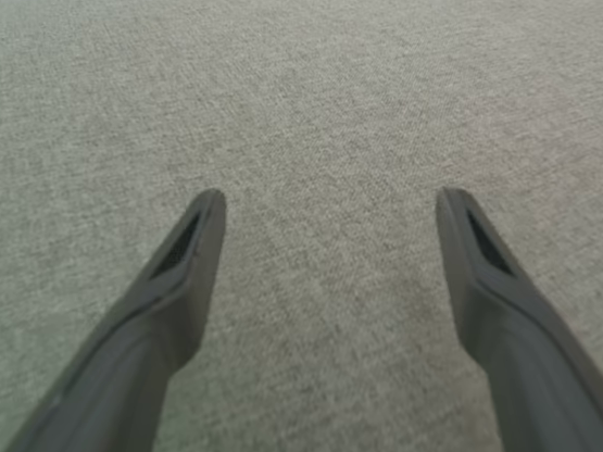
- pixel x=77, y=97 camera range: 0.161 m
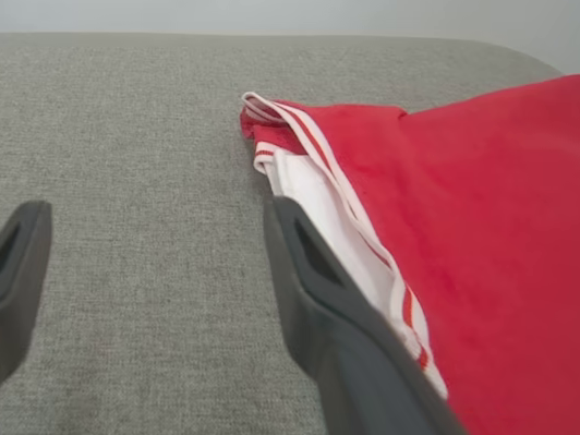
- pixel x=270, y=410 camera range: 0.178 m
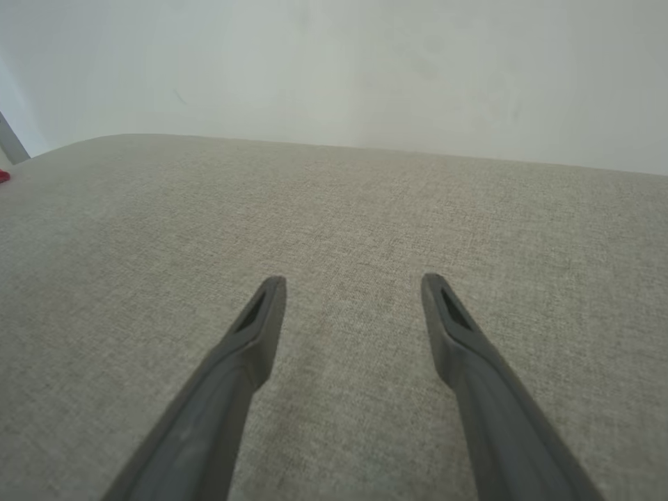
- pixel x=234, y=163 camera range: 0.299 m
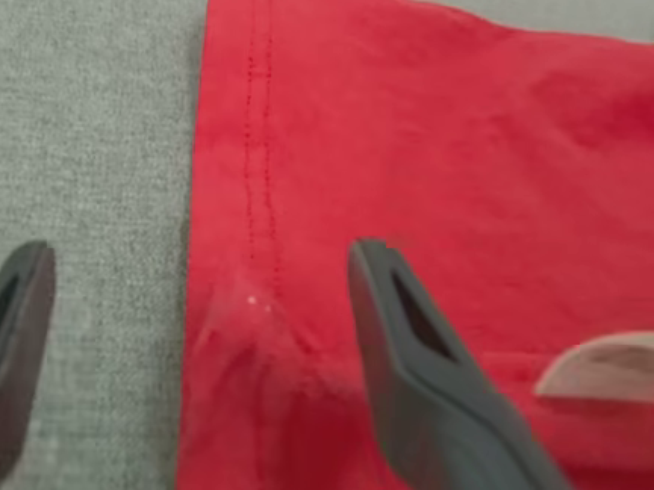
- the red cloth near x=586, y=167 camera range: 0.208 m
